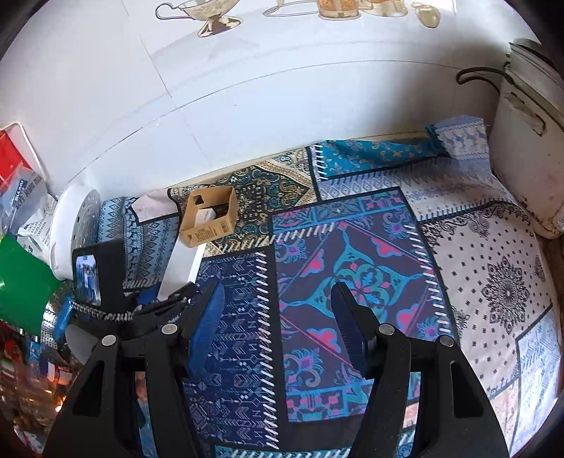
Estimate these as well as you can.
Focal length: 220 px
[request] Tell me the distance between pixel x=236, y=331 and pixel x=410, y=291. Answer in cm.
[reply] approx. 20.4 cm
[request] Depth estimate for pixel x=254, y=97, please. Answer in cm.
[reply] approx. 24.7 cm
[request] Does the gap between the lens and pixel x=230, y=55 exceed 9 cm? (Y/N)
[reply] Y
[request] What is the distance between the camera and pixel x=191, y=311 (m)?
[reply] approx. 0.088 m
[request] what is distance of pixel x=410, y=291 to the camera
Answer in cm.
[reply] approx. 20.3 cm
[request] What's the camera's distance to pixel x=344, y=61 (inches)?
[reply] approx. 8.0 in
